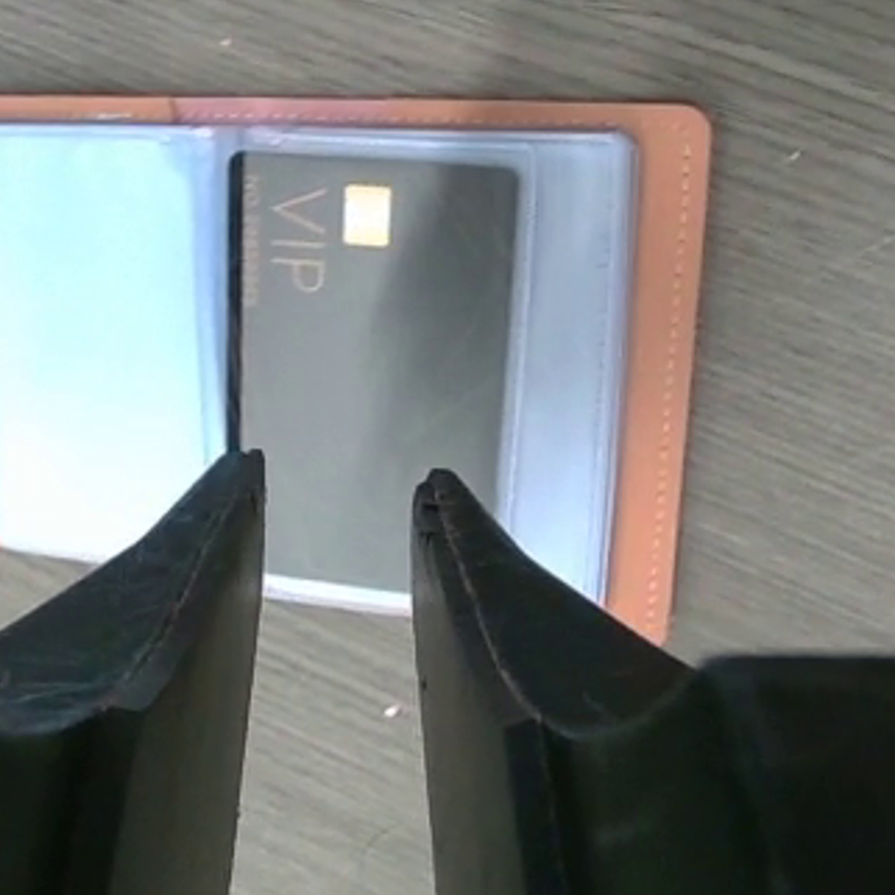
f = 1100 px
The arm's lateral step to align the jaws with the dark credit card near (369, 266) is 0.6 centimeters right.
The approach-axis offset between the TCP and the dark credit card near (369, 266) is 6.2 centimeters.
